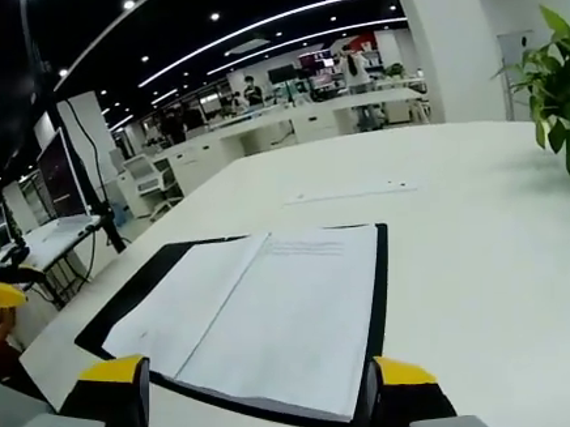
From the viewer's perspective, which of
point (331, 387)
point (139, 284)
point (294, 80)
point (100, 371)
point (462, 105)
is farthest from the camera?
point (294, 80)

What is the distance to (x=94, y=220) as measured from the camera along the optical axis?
1.778 feet

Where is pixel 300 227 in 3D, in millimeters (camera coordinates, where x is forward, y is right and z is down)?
(495, 27, 25)

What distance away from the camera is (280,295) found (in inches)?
13.08

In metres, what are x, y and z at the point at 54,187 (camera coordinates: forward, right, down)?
(0.596, -0.660, -0.099)

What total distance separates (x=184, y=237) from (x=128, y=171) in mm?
3104

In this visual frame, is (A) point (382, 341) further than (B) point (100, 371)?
Yes

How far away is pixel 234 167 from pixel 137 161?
2485mm

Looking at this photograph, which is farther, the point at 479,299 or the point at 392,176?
the point at 392,176

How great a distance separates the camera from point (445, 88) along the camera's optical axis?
2141 mm

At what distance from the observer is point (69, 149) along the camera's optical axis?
1.640ft

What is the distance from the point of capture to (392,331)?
0.247m

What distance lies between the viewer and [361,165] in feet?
2.346

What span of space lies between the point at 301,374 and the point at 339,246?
212mm

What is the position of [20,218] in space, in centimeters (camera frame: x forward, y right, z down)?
(362.6, -521.8, -8.7)

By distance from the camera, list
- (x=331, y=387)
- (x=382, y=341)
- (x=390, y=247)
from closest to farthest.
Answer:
(x=331, y=387) < (x=382, y=341) < (x=390, y=247)

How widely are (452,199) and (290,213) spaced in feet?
1.055

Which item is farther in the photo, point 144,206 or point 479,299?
point 144,206

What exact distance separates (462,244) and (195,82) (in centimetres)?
647.1

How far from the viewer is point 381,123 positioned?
14.887 ft

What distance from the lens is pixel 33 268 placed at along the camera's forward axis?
28.5 cm

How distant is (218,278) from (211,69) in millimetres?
6378

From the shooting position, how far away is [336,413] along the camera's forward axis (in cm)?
17.3
